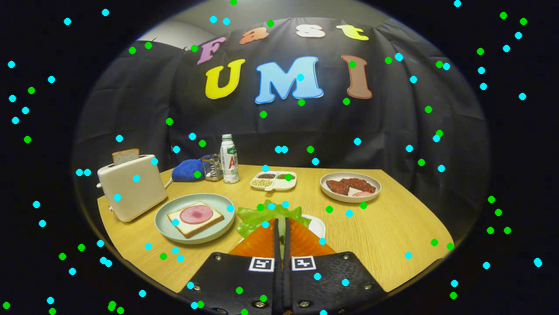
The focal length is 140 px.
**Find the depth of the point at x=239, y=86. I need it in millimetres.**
689 mm

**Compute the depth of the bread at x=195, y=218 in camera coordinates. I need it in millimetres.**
210 mm

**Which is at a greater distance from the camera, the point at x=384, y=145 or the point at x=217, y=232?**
the point at x=384, y=145

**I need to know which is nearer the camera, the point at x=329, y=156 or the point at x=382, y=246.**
the point at x=382, y=246

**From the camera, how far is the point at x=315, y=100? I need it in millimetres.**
617 mm

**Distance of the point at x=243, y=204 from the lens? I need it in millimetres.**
361 mm

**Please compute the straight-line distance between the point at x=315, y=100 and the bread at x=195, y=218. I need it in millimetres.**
698 mm

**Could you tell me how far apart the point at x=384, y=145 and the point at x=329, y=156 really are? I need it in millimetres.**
321 mm

